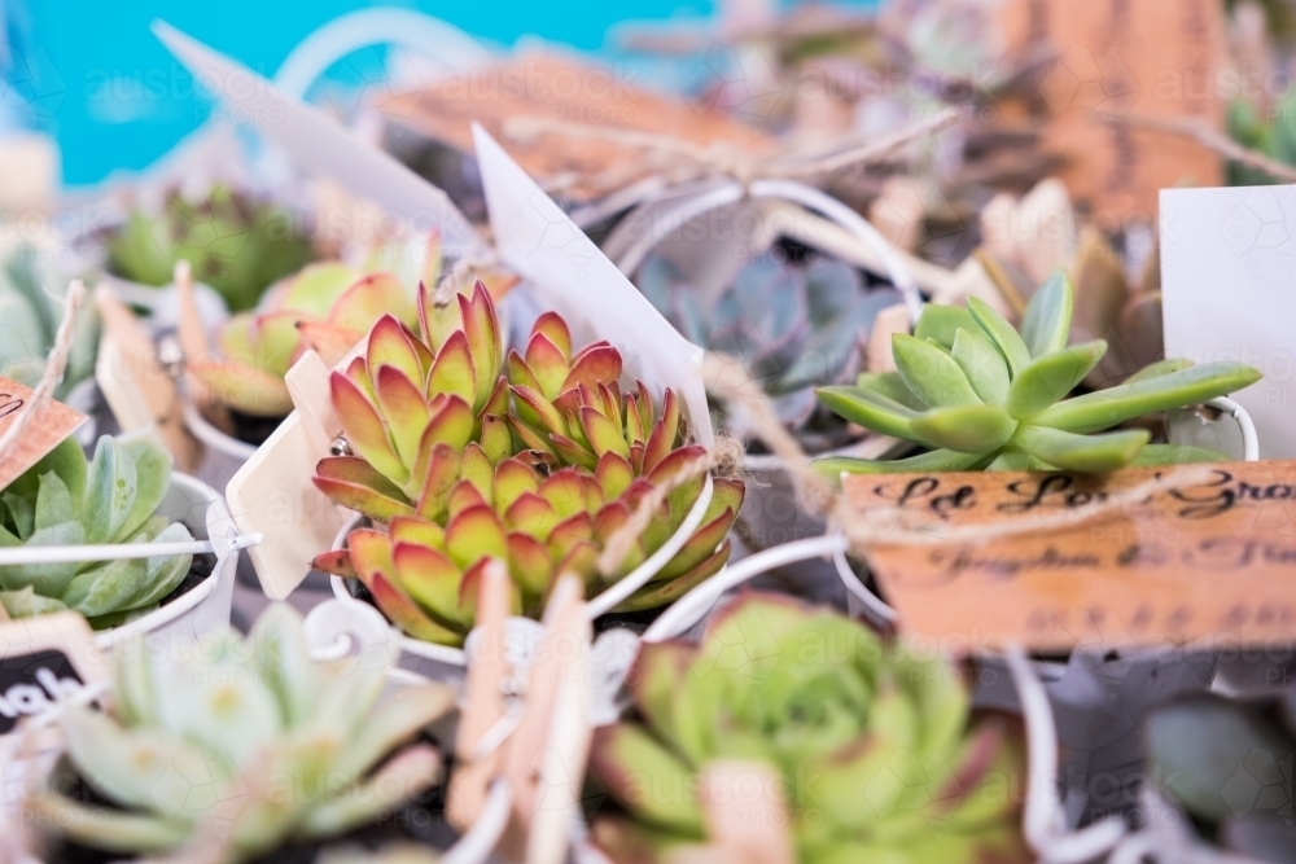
> How far away does the small pink-tinged succulent at <504, 472> sit from the point where this was shot?
a: 0.341 meters b: 0.546 meters c: 0.212 meters d: 0.133 meters
c: 0.212 meters
> Check: the white paper tag at <324, 145> nearer than 0.1 meters to camera?
a: No b: Yes
a: No
> what depth is the succulent plant at <1018, 394> at
a: 0.221 meters b: 0.351 meters
a: 0.221 meters
> Which is at less depth: pixel <106, 518> or pixel <245, 701>?
a: pixel <245, 701> b: pixel <106, 518>
a: pixel <245, 701>
> How far does the white plastic pot at <599, 604> lie from the point of view of this shot?
a: 0.514 meters b: 0.209 meters c: 0.327 meters d: 0.806 meters
b: 0.209 meters
> Give me the depth of pixel <875, 702>.
a: 0.188 meters b: 0.272 meters
a: 0.188 meters
